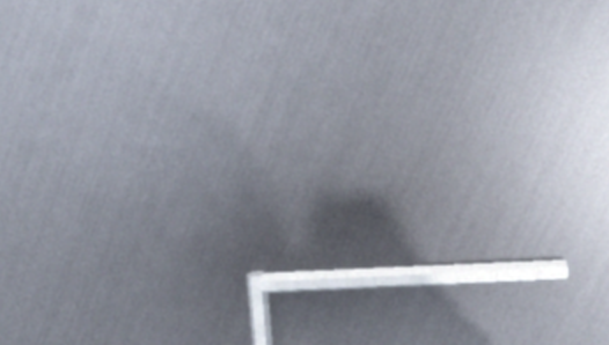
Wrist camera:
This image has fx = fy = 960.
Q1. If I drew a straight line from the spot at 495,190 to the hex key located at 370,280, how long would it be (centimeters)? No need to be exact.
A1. 3cm

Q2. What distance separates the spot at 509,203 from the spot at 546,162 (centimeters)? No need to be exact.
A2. 1cm

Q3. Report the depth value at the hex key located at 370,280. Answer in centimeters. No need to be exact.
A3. 17cm

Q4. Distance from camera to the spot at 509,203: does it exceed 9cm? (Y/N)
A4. Y

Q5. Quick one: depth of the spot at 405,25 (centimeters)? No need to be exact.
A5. 16cm

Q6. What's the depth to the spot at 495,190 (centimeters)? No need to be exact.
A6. 17cm

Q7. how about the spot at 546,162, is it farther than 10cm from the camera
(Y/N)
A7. Y

